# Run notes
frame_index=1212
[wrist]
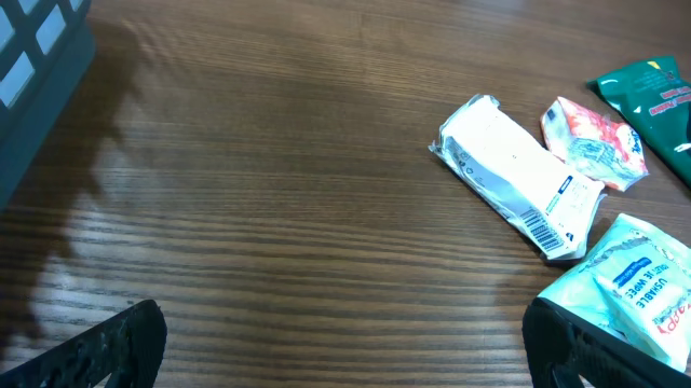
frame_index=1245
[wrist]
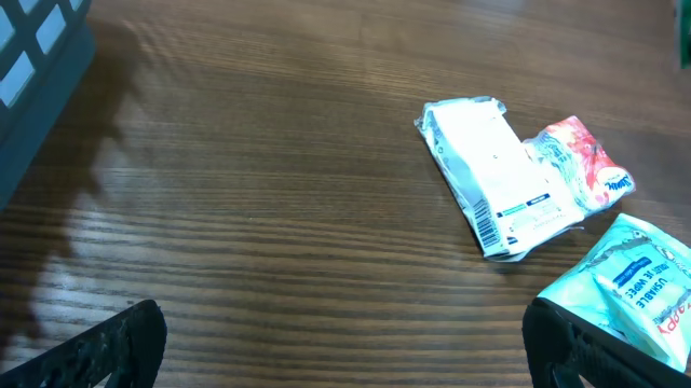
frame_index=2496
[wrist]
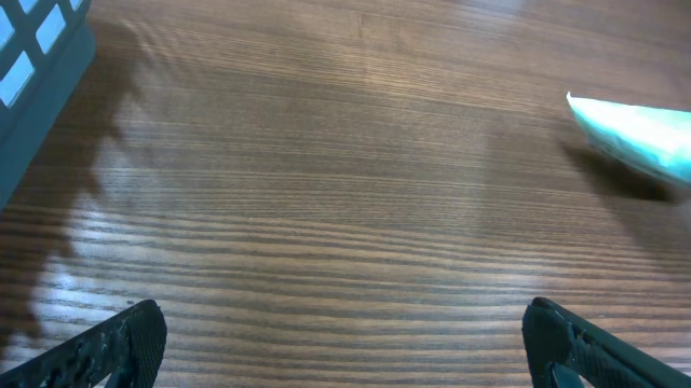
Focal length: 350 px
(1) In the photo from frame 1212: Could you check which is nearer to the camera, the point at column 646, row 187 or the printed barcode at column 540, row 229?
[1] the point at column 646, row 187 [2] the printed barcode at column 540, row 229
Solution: 2
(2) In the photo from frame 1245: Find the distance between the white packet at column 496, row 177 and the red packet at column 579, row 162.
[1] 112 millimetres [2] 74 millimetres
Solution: 2
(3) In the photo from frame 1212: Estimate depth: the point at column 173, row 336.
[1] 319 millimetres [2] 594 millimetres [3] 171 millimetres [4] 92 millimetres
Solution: 3
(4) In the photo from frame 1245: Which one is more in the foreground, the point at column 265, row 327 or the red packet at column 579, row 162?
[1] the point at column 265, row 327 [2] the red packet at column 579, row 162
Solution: 1
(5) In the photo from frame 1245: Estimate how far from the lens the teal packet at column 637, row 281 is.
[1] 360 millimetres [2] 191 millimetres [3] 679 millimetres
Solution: 2
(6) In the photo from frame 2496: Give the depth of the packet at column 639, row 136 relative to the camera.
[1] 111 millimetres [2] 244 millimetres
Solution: 2
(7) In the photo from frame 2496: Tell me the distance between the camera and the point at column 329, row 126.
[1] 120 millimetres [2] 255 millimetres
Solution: 2
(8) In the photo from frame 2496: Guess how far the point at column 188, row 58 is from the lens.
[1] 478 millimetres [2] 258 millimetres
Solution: 2
